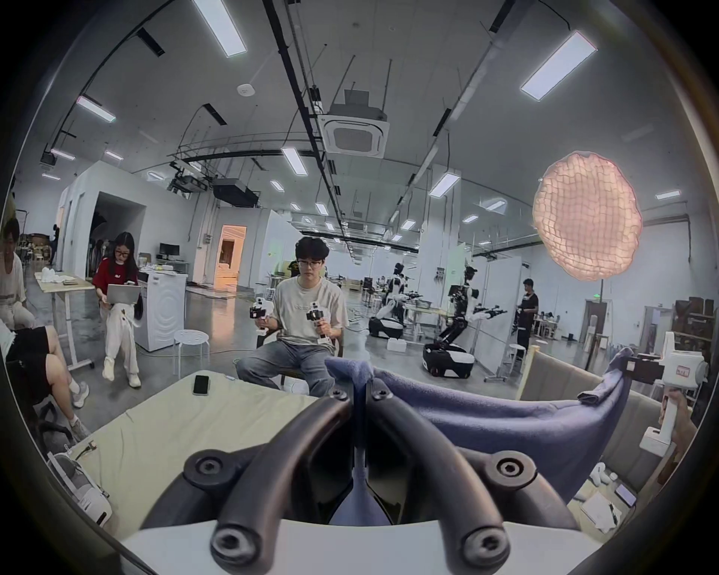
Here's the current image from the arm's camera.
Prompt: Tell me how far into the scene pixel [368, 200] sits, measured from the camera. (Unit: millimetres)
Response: 7312

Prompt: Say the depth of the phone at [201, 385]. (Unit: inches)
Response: 30

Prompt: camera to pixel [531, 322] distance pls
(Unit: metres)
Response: 3.15

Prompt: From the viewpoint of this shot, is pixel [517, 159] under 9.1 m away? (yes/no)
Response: Yes.

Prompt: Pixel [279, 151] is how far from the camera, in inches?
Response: 152

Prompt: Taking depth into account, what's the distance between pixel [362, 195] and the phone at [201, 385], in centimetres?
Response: 754

